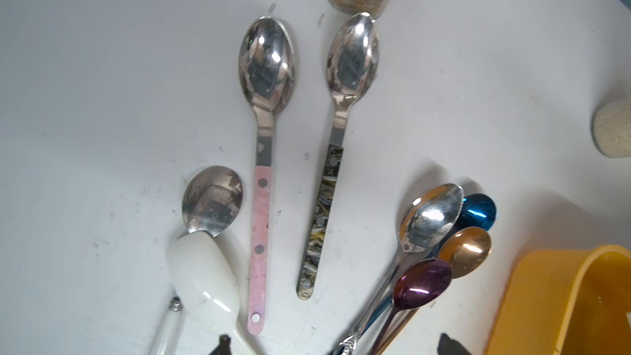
Q: Shove the mottled handle at 305,284 toward the white spoon at 204,281: does it go left or right in this picture?
a) right
b) left
A: b
Q: Leave the rightmost of the two items and take the other. Which one gets taken, the mottled handle at 305,284 or the white spoon at 204,281?
a) the mottled handle
b) the white spoon
A: b
Q: If you spun the picture half a turn, which of the pink handle at 261,201 or the silver spoon at 355,48 would sit lower in the frame?
a) the pink handle
b) the silver spoon
A: b
Q: After applying np.flipud to the image, which would appear higher, the mottled handle at 305,284 or the pink handle at 261,201?
a) the pink handle
b) the mottled handle
A: b
Q: Suppose the pink handle at 261,201 stays put and the gripper edges right from the camera's view. Does the gap between them shrink?
a) no
b) yes
A: a
